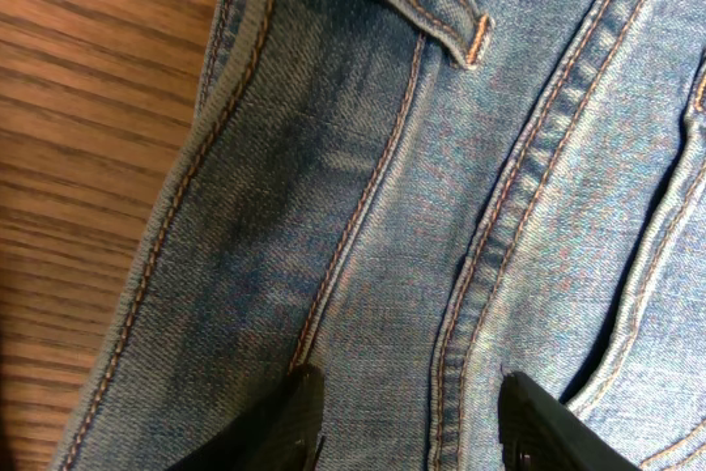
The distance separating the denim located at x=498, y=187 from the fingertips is 56 mm.
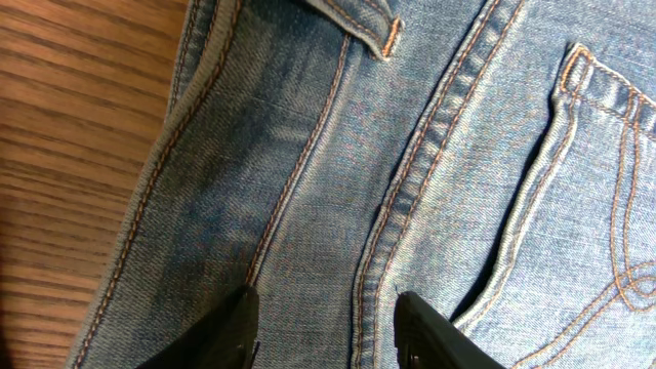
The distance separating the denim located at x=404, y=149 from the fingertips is 55 mm.
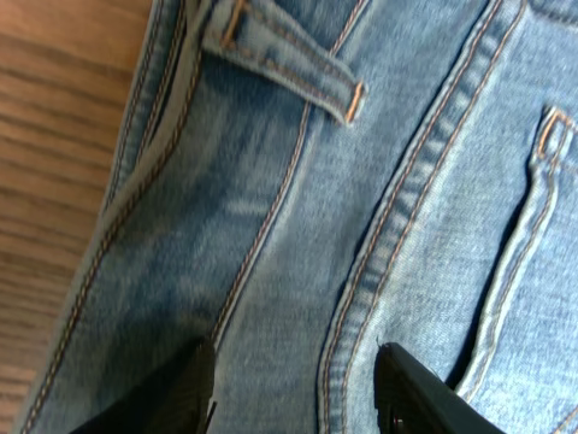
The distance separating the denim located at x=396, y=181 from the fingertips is 68 mm.
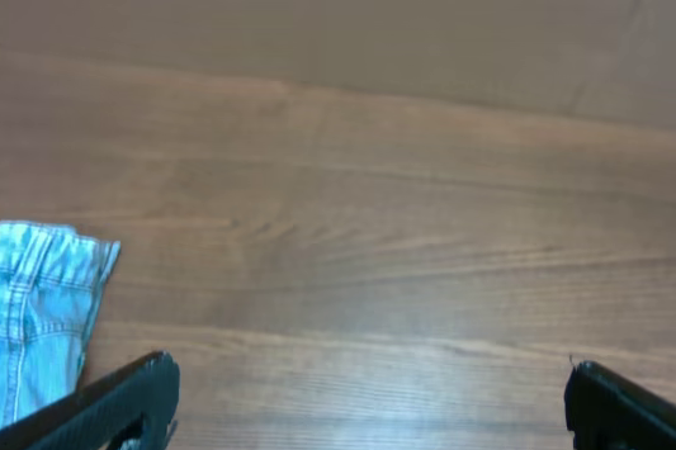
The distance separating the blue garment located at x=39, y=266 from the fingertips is 331 mm.
